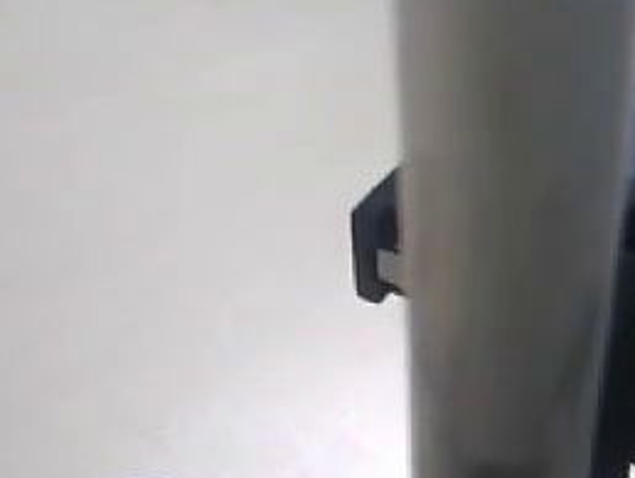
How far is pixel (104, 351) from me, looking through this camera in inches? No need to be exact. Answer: ~19 inches
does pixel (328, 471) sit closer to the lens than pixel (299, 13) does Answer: yes
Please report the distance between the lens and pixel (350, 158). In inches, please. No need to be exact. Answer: ~28 inches
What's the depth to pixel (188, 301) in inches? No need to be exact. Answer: ~21 inches
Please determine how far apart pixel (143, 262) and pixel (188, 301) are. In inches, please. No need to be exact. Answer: ~1 inch
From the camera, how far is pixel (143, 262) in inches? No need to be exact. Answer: ~21 inches
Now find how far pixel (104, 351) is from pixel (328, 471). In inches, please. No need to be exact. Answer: ~4 inches
